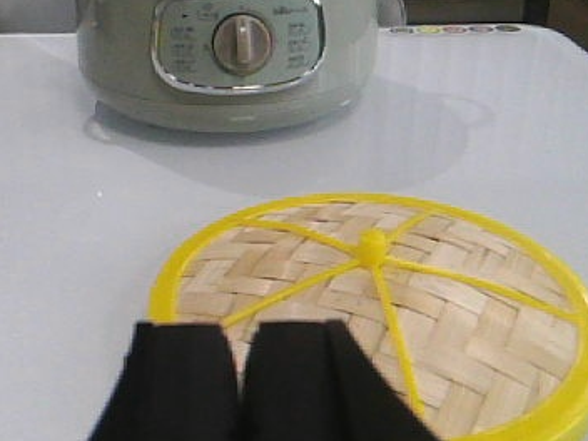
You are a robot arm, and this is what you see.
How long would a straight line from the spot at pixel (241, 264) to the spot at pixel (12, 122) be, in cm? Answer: Looks like 31.2 centimeters.
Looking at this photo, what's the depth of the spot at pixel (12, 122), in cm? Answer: Somewhere near 63.9 centimeters.
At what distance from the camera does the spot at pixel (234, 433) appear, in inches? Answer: Its depth is about 3.8 inches.
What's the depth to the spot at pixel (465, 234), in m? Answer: Close to 0.451 meters.
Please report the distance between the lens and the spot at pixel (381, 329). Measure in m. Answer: 0.369 meters.
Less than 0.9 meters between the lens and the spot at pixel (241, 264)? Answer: yes
